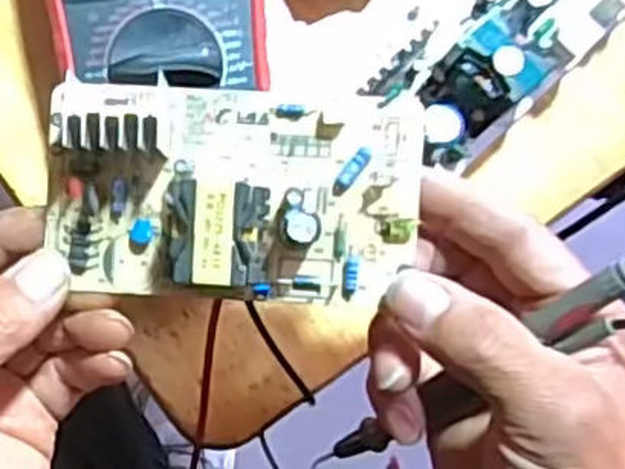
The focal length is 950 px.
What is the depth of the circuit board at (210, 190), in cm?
30.9
